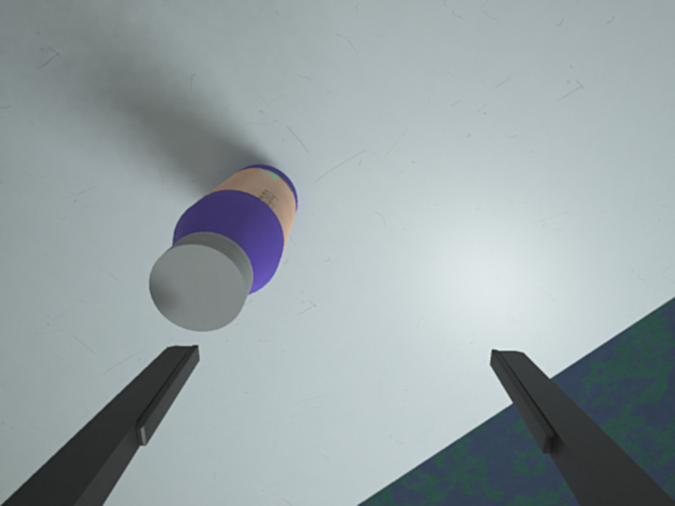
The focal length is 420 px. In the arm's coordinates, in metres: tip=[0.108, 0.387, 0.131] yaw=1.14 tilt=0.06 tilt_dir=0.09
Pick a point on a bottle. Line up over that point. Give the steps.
Bottle: pixel (224, 249)
Where the gripper would land: (338, 222)
Gap right in the image: about -0.037 m
Gap up in the image: about 0.026 m, after correcting for the viewing angle (in raw pixels, the point is below the landing spot)
Image right, in the arm's axes = (cos(yaw), sin(yaw)) = (cos(1.14), sin(1.14)) = (0.418, 0.909)
Image up, in the arm's axes = (-sin(yaw), cos(yaw)) = (-0.909, 0.418)
Move = gap right * image right + gap up * image up = -0.037 * (0.418, 0.909) + 0.026 * (-0.909, 0.418) = (-0.039, -0.023) m
Goal = tip + move = (0.108, 0.387) + (-0.039, -0.023) = (0.069, 0.364) m
Length of the move = sqrt((-0.039)^2 + (-0.023)^2) = 0.045 m
Lined up before the move (within 0.02 m)? 0.045 >= 0.02, so no
